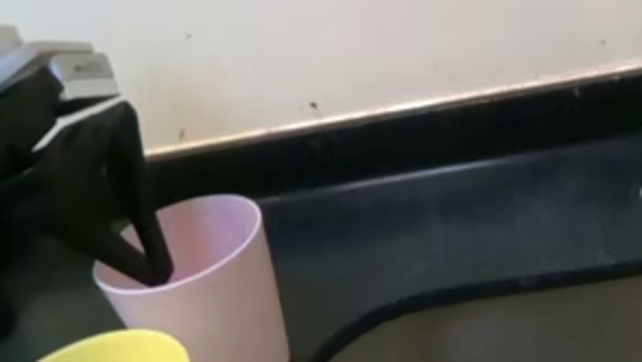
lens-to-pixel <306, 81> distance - 51.0 centimetres.
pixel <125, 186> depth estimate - 31.1 centimetres.
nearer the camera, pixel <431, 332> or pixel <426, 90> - Pixel <431, 332>.
